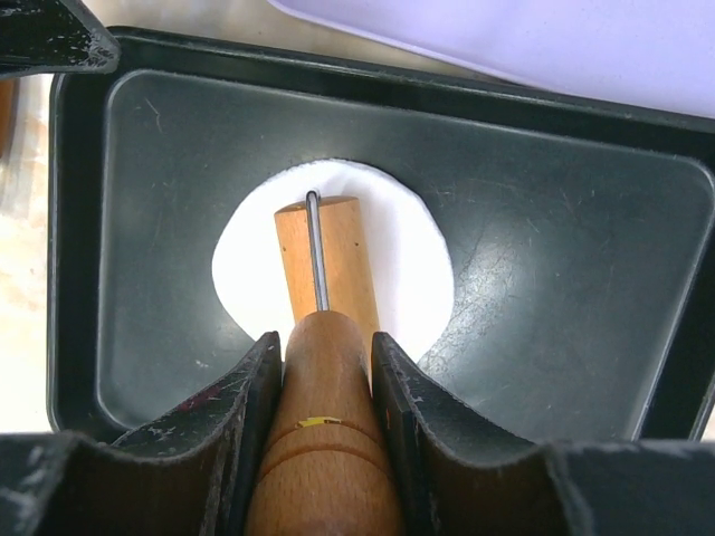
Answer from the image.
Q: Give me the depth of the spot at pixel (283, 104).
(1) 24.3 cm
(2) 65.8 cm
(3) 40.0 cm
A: (1)
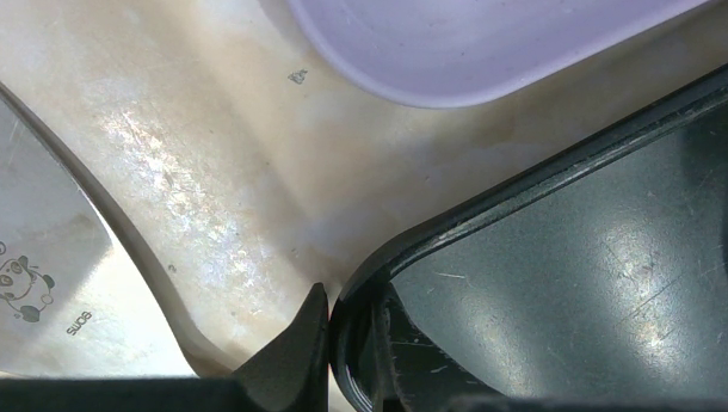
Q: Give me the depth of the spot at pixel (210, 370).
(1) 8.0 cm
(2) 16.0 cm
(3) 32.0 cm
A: (2)
